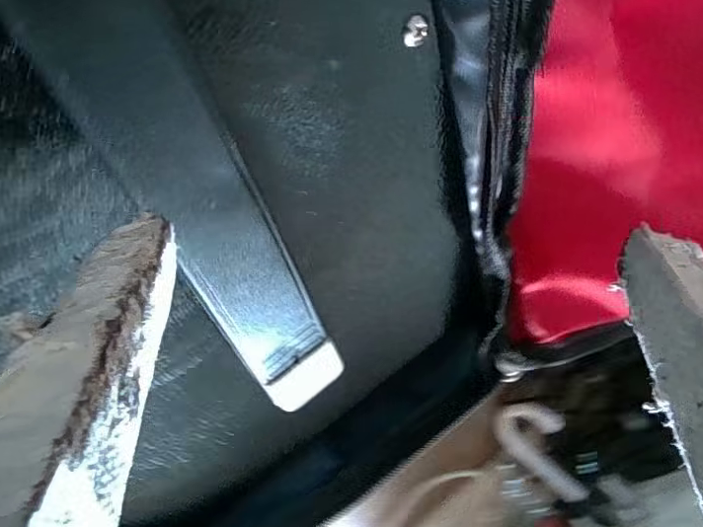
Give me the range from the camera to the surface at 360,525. 628 millimeters
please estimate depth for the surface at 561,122 212 millimeters
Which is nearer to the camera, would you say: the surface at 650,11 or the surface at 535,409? The surface at 650,11
